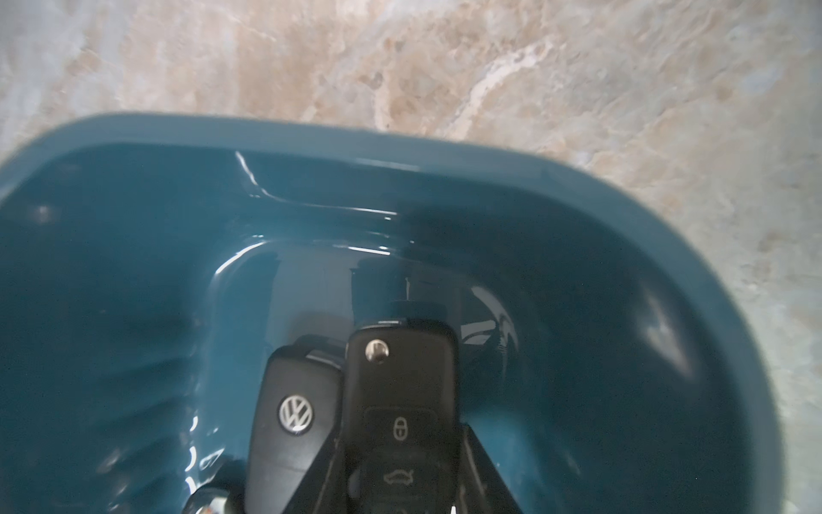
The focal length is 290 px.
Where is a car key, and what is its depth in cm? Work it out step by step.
Position in the image: (400, 409)
Endpoints: (342, 416), (458, 416)
Size in pixels = 458 - 342 = 116 px
Real size: about 3.5 cm
Depth = focal length * real size / size in pixels = 290 * 3.5 / 116 = 8.8 cm
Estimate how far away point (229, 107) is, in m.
0.129
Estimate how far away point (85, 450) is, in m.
0.100
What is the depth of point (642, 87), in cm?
10.7
